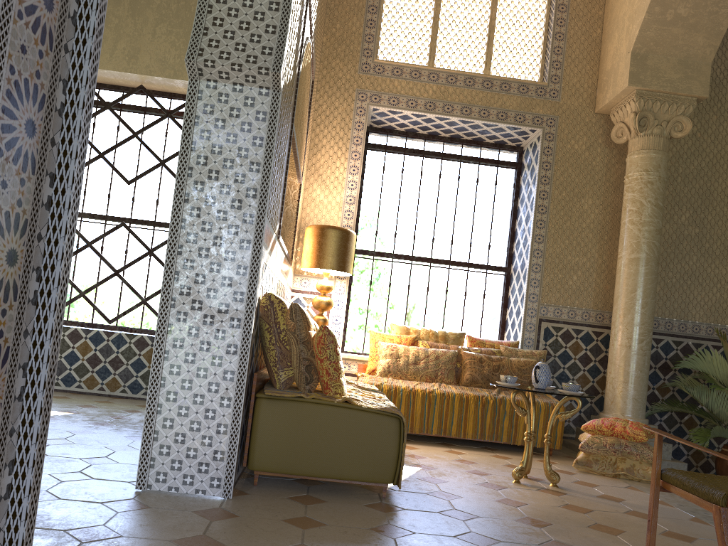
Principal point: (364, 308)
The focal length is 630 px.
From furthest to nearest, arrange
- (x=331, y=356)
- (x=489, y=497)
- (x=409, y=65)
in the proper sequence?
(x=409, y=65) → (x=489, y=497) → (x=331, y=356)

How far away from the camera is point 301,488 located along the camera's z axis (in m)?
5.24

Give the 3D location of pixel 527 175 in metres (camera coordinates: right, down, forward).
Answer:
(2.76, -2.25, 10.65)

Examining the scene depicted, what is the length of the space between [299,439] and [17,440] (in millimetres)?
3906

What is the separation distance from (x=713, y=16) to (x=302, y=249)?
6.69 m

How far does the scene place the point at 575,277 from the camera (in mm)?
10032

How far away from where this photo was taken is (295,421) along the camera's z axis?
5069 mm

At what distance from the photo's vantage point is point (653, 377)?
1004cm

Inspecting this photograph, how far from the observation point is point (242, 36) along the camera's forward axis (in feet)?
15.5

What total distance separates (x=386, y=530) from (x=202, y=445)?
1.48m

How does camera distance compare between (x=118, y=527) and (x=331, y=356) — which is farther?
(x=331, y=356)

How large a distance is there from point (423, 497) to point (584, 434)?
3.67 metres

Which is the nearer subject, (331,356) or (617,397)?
(331,356)

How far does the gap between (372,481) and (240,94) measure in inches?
126

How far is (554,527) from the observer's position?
193 inches

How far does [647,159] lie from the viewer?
9.26 m

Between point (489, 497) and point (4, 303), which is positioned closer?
point (4, 303)

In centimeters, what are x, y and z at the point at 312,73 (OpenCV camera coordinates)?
(-70, -319, 856)

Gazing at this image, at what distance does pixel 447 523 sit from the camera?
4668 mm

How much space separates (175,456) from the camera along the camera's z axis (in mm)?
4640

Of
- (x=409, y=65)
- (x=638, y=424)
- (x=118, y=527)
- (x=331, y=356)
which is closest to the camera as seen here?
(x=118, y=527)

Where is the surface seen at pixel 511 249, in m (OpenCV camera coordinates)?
(2.57, -1.03, 10.96)

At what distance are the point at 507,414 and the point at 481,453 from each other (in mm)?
701
